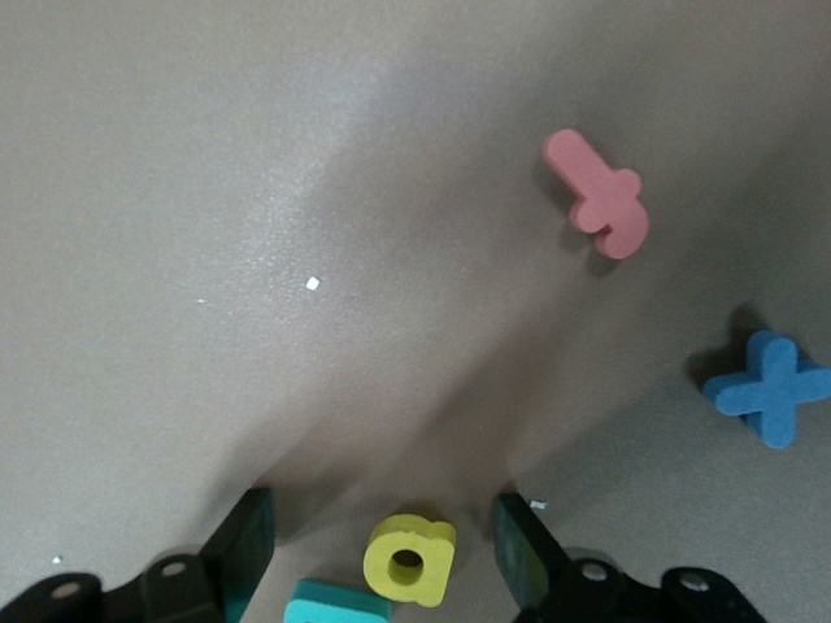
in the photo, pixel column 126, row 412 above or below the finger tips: Above.
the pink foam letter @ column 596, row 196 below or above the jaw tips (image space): Above.
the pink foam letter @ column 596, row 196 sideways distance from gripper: Right: 5.2 cm.
